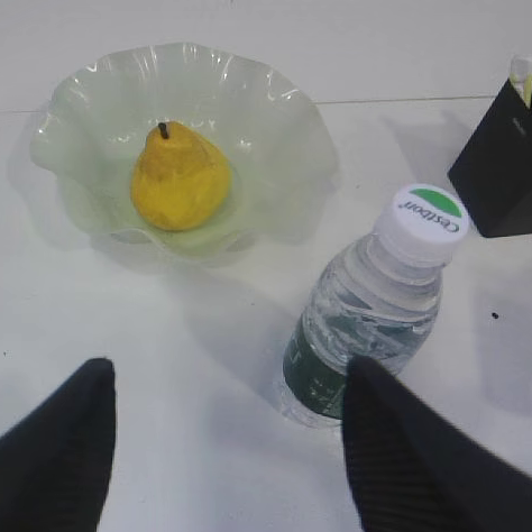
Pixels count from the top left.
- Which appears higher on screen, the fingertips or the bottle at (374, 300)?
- the bottle at (374, 300)
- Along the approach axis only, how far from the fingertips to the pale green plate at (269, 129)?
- 36.1 cm
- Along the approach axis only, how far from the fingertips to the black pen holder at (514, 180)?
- 29.9 cm
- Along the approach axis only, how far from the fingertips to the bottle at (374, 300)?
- 12.0 cm
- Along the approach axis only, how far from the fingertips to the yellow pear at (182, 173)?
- 26.3 cm
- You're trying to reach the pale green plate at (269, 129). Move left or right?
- right
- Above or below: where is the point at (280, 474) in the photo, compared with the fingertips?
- below
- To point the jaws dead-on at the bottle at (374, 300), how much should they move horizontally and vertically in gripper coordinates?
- right: 6.5 cm; down: 3.1 cm
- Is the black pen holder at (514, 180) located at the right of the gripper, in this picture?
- yes
